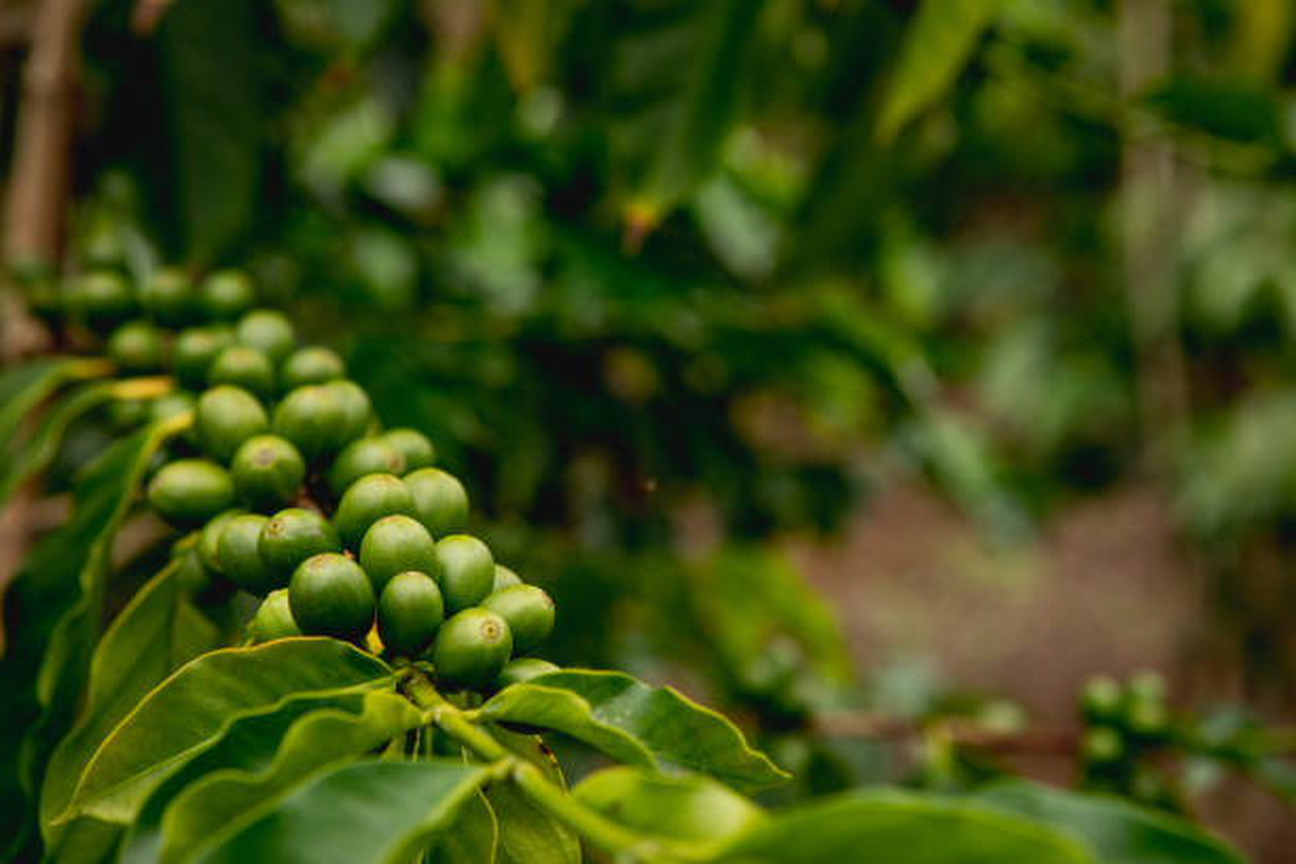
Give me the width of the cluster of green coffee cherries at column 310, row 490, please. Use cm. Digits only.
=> 4.2
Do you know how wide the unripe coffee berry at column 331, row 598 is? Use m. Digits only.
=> 0.013
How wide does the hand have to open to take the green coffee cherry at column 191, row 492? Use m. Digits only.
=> 0.012
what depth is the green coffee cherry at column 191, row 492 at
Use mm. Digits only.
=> 270
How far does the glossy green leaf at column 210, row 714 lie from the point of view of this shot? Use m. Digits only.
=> 0.217
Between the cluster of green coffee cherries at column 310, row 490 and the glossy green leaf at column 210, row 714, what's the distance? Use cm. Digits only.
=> 7.0
